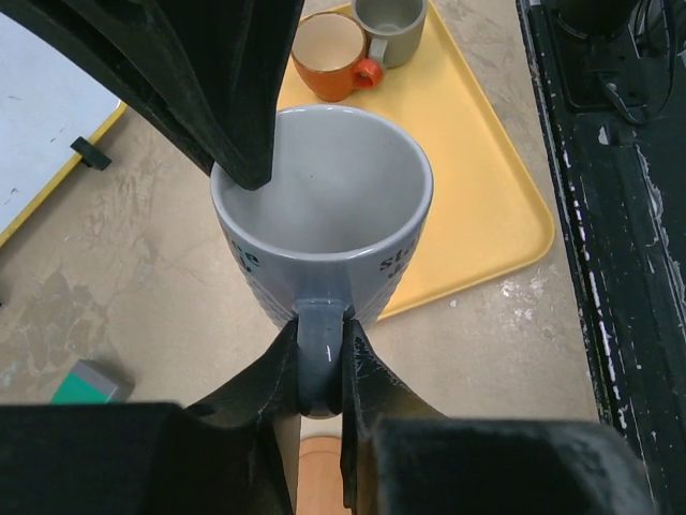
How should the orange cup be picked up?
Gently, by its handle.

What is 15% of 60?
It's 9.

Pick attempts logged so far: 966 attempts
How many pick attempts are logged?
966 pick attempts have been logged so far.

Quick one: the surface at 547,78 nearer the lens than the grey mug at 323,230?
No

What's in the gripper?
The gripper is holding a grey mug by its handle.

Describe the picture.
A dark gripper holds a mug above a worn beige surface, with a yellow tray carrying two more cups behind it.

